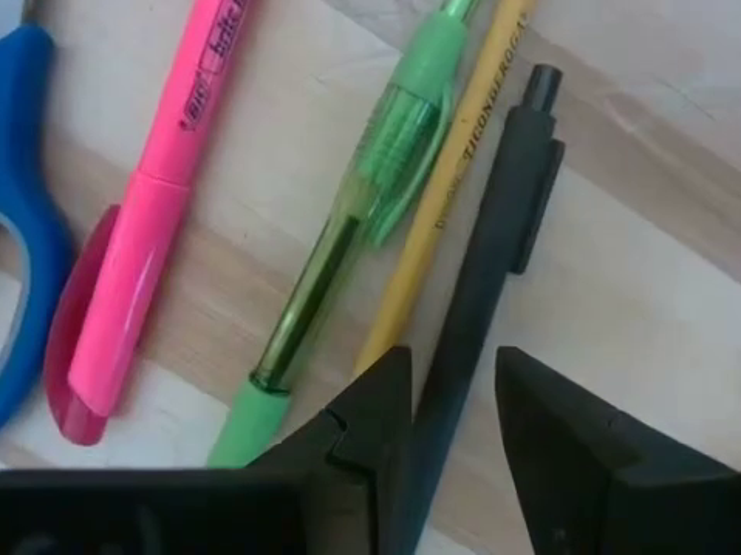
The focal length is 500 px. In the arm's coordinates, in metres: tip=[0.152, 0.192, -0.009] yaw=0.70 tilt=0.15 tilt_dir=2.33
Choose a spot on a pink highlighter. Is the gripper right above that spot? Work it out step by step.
Pink highlighter: at (143, 231)
Going straight down, the gripper lands at: (453, 355)
Offset right in the image ≈ -0.066 m
Offset up in the image ≈ 0.029 m
Image right, in the arm's axes = (cos(yaw), sin(yaw)) = (cos(0.70), sin(0.70)) = (0.765, 0.644)
Image up, in the arm's axes = (-sin(yaw), cos(yaw)) = (-0.644, 0.765)
Move = offset right · image right + offset up · image up = -0.066 · (0.765, 0.644) + 0.029 · (-0.644, 0.765) = (-0.069, -0.020) m
New position = tip + move = (0.152, 0.192) + (-0.069, -0.020) = (0.083, 0.172) m
Distance to move = √((-0.069)² + (-0.020)²) = 0.072 m
Lined up (within 0.02 m)? 0.072 ≥ 0.02, so no
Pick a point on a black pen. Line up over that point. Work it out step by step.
Black pen: at (471, 292)
Going straight down, the gripper lands at: (453, 355)
Offset right in the image ≈ 0.004 m
Offset up in the image ≈ 0.015 m
Image right, in the arm's axes = (cos(yaw), sin(yaw)) = (cos(0.70), sin(0.70)) = (0.765, 0.644)
Image up, in the arm's axes = (-sin(yaw), cos(yaw)) = (-0.644, 0.765)
Move = offset right · image right + offset up · image up = 0.004 · (0.765, 0.644) + 0.015 · (-0.644, 0.765) = (-0.007, 0.014) m
New position = tip + move = (0.152, 0.192) + (-0.007, 0.014) = (0.145, 0.206) m
Distance to move = √((-0.007)² + 0.014²) = 0.016 m
Lined up to begin with (within 0.02 m)? 0.016 < 0.02, so yes
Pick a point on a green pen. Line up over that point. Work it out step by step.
Green pen: at (359, 200)
Going straight down, the gripper lands at: (453, 355)
Offset right in the image ≈ -0.021 m
Offset up in the image ≈ 0.036 m
Image right, in the arm's axes = (cos(yaw), sin(yaw)) = (cos(0.70), sin(0.70)) = (0.765, 0.644)
Image up, in the arm's axes = (-sin(yaw), cos(yaw)) = (-0.644, 0.765)
Move = offset right · image right + offset up · image up = -0.021 · (0.765, 0.644) + 0.036 · (-0.644, 0.765) = (-0.039, 0.014) m
New position = tip + move = (0.152, 0.192) + (-0.039, 0.014) = (0.113, 0.206) m
Distance to move = √((-0.039)² + 0.014²) = 0.041 m
Lined up to begin with (within 0.02 m)? 0.041 ≥ 0.02, so no
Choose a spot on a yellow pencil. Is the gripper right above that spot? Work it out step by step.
Yellow pencil: at (443, 183)
Going straight down, the gripper lands at: (453, 355)
Offset right in the image ≈ -0.003 m
Offset up in the image ≈ 0.039 m
Image right, in the arm's axes = (cos(yaw), sin(yaw)) = (cos(0.70), sin(0.70)) = (0.765, 0.644)
Image up, in the arm's axes = (-sin(yaw), cos(yaw)) = (-0.644, 0.765)
Move = offset right · image right + offset up · image up = -0.003 · (0.765, 0.644) + 0.039 · (-0.644, 0.765) = (-0.027, 0.028) m
New position = tip + move = (0.152, 0.192) + (-0.027, 0.028) = (0.125, 0.220) m
Distance to move = √((-0.027)² + 0.028²) = 0.039 m
Lined up (within 0.02 m)? 0.039 ≥ 0.02, so no
